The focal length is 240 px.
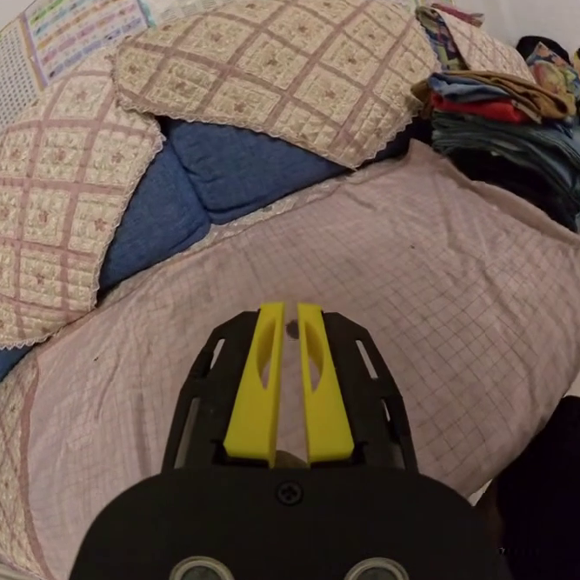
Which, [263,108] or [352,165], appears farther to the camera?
[352,165]

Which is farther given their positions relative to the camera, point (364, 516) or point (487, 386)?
point (487, 386)

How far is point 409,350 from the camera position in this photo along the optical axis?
290 mm

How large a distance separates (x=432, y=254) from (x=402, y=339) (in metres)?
0.188

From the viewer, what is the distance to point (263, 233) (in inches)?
22.24

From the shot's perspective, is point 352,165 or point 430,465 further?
point 352,165

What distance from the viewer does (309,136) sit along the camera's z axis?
56.8 cm

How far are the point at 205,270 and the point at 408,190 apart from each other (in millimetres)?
533

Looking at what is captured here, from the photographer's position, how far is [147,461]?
0.847ft

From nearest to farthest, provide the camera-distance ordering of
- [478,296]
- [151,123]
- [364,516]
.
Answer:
[364,516] < [478,296] < [151,123]

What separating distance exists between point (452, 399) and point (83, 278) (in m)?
0.805

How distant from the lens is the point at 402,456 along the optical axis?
0.184ft

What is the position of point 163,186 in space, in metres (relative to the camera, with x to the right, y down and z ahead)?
(-0.331, -0.274, 0.559)

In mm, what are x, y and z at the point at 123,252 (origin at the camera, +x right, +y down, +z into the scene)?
(-431, -102, 545)

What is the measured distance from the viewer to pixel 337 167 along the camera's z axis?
65.5cm

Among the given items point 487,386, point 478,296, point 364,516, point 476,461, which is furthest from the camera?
point 478,296

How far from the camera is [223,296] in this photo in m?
0.451

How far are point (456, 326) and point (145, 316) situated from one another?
0.567m

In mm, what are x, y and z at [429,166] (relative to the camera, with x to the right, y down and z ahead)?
(396, -361, 585)

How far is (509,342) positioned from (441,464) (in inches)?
7.62

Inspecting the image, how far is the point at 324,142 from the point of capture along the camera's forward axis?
1.919ft

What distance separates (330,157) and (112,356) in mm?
716

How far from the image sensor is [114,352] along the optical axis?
1.358ft
